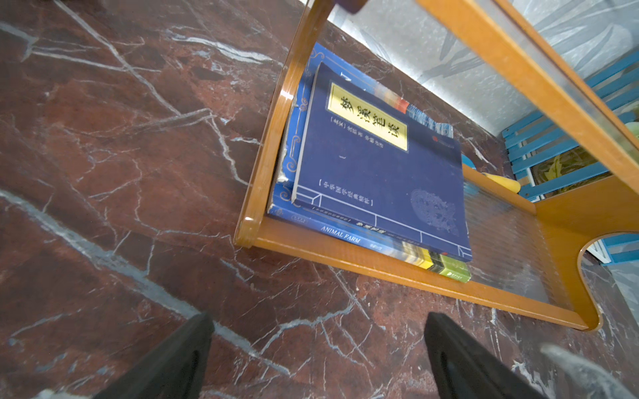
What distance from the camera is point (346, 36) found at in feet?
1.25

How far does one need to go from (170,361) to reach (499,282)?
0.36m

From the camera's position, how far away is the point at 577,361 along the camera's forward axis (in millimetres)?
309

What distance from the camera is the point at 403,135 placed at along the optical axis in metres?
0.23

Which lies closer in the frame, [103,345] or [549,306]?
[103,345]

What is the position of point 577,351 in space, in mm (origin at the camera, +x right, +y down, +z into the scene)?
(374, 207, 320)

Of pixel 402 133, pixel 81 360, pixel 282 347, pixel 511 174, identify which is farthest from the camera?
pixel 511 174

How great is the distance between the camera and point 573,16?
0.37 meters

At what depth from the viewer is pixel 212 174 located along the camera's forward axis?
176 mm

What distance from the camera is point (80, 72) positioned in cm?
16.1

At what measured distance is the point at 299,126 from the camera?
0.561 feet

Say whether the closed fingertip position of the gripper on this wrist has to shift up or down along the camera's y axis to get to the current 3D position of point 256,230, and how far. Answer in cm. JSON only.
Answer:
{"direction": "up", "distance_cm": 3.2}

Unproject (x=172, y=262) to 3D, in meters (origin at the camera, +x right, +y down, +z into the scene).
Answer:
(-0.092, 0.038, 0.141)

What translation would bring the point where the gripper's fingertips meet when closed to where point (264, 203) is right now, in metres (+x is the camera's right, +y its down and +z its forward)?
(-0.034, -0.047, 0.046)

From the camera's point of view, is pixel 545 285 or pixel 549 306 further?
pixel 545 285

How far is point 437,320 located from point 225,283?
0.13 metres

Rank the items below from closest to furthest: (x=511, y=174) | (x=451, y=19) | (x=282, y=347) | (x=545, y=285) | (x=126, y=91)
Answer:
(x=451, y=19), (x=282, y=347), (x=126, y=91), (x=545, y=285), (x=511, y=174)

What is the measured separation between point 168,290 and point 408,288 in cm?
20.2

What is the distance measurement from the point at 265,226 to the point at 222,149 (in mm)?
83

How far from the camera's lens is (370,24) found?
0.39 metres

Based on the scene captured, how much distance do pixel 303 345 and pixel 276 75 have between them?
254mm

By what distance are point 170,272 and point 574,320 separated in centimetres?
48.2

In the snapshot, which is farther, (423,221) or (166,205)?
(423,221)

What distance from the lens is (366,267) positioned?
176 mm

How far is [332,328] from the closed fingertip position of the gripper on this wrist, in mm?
88

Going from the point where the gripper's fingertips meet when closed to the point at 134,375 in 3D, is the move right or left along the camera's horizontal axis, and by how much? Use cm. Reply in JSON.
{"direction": "left", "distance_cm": 5.2}

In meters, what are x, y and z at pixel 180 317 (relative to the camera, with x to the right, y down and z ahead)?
(-0.081, 0.066, 0.132)
